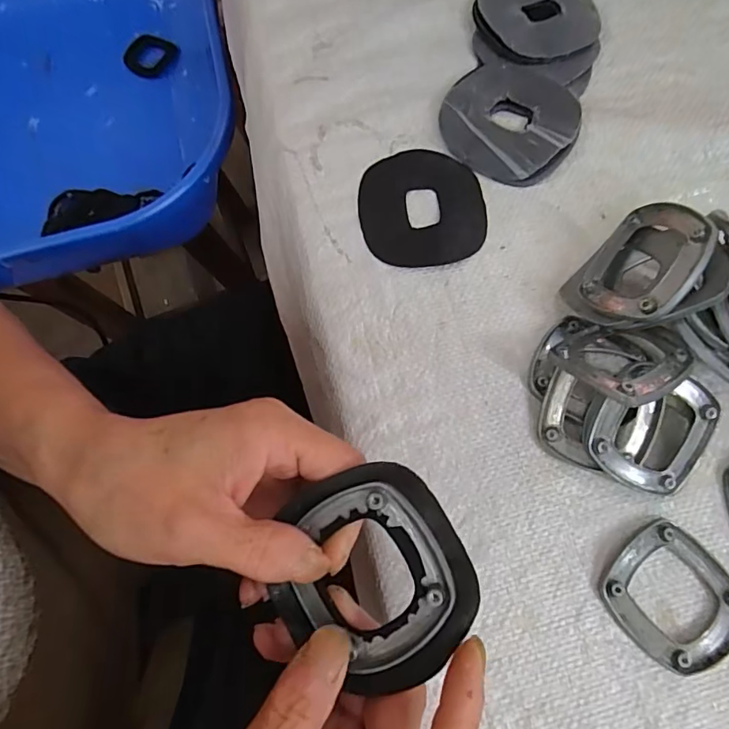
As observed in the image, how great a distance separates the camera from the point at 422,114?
12.57 inches

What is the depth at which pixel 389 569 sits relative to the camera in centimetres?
24.6

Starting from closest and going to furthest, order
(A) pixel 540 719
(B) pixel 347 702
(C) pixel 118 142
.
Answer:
(B) pixel 347 702, (A) pixel 540 719, (C) pixel 118 142

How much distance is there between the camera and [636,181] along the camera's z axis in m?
0.294

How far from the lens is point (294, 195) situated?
0.312 metres

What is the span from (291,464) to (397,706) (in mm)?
96

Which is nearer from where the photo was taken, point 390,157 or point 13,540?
point 13,540

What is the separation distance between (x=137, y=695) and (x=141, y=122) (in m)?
0.652

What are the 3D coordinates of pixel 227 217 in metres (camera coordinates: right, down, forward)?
(-0.284, -0.314, 1.081)

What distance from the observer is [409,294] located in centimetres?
28.5

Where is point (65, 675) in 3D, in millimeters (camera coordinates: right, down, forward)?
(-129, 137, 230)

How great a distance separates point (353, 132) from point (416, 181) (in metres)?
0.055

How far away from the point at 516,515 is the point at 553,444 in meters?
0.041

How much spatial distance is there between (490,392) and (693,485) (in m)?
0.116

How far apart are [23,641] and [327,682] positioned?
0.459 feet

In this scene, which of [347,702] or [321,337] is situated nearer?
[347,702]

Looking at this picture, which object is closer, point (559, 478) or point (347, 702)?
point (347, 702)

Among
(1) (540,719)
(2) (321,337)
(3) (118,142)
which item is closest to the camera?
(1) (540,719)

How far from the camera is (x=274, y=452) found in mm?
186

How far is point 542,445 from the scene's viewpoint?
0.254 m

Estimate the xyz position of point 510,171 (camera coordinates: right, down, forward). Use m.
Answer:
(0.093, -0.121, 0.301)

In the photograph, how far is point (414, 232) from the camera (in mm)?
296

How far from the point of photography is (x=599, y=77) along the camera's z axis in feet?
1.075
